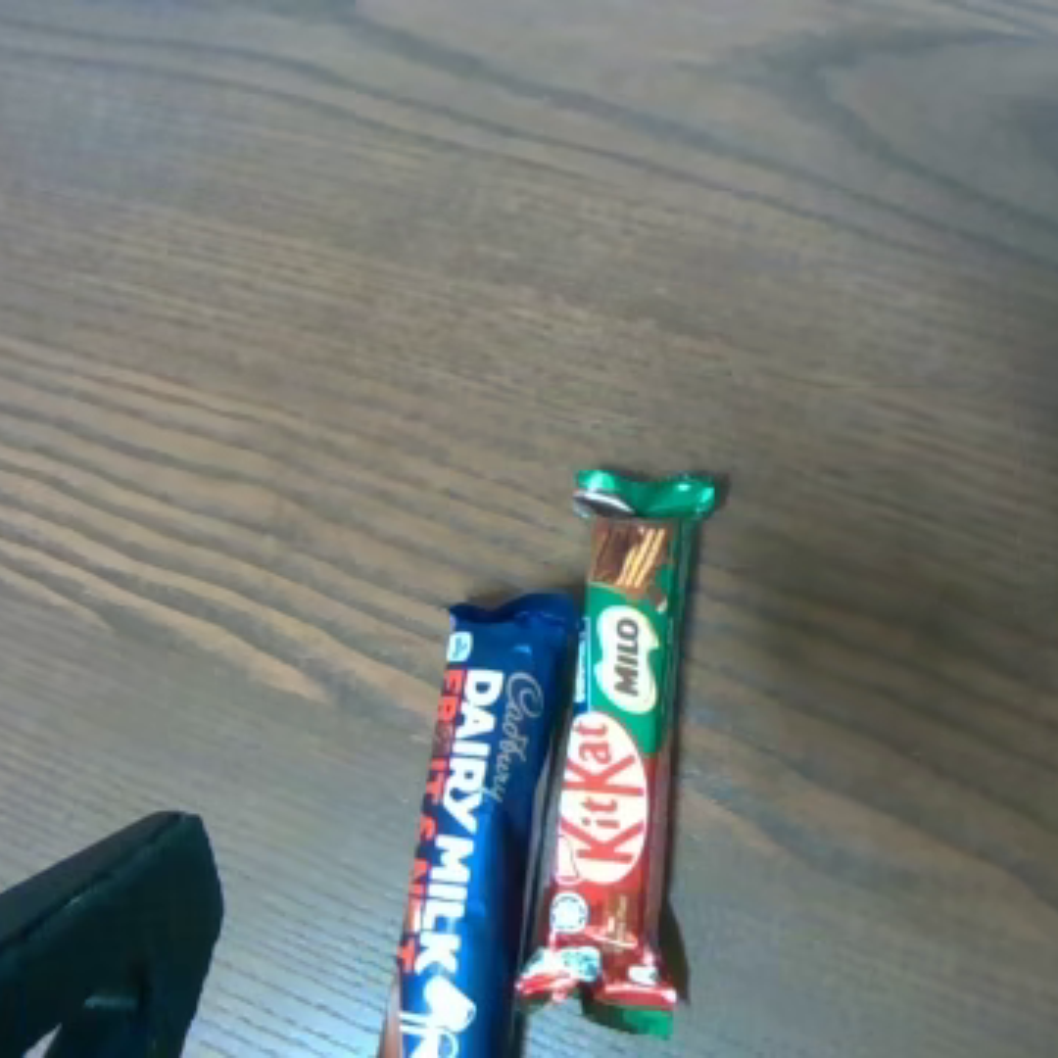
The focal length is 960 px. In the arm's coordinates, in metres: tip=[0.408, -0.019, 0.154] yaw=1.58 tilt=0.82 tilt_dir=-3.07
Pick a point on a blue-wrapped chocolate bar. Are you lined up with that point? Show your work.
Blue-wrapped chocolate bar: pixel (509, 642)
Spot straight below the gripper: (676, 883)
Error right in the image ≈ -0.043 m
Error up in the image ≈ 0.058 m
Image right, in the arm's axes = (cos(yaw), sin(yaw)) = (cos(1.58), sin(1.58)) = (-0.009, 1.000)
Image up, in the arm's axes = (-sin(yaw), cos(yaw)) = (-1.000, -0.009)
Move = error right × image right + error up × image up = -0.043 × (-0.009, 1.000) + 0.058 × (-1.000, -0.009) = (-0.058, -0.044) m
New position = tip + move = (0.408, -0.019) + (-0.058, -0.044) = (0.350, -0.063) m
Distance to move = √((-0.058)² + (-0.044)²) = 0.073 m
Lined up (within 0.02 m)? 0.073 ≥ 0.02, so no
